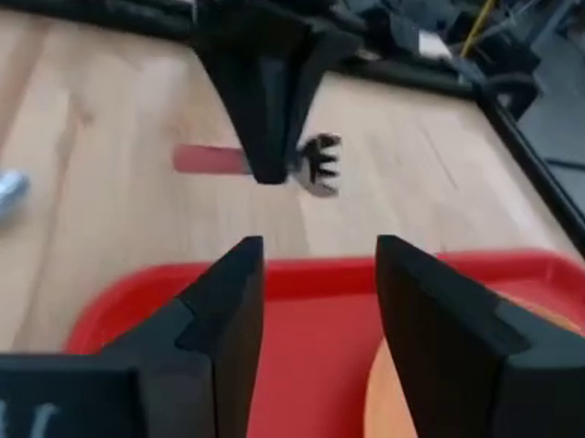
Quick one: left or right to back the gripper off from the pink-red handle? right
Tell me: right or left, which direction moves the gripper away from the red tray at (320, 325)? left
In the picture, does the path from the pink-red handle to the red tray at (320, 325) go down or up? down
